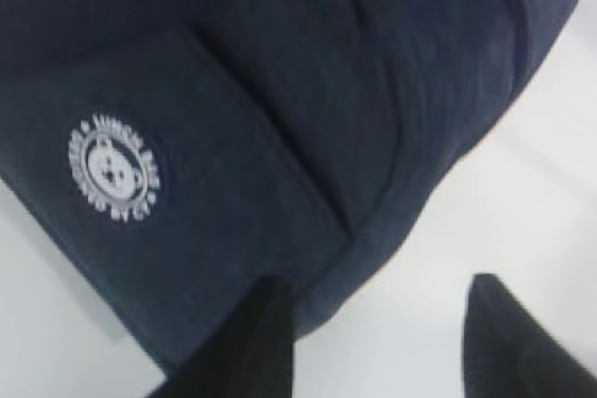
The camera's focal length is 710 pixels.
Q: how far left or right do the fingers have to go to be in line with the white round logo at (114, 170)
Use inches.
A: Roughly 3.3 inches to the left.
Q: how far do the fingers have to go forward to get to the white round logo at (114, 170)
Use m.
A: About 0.108 meters.
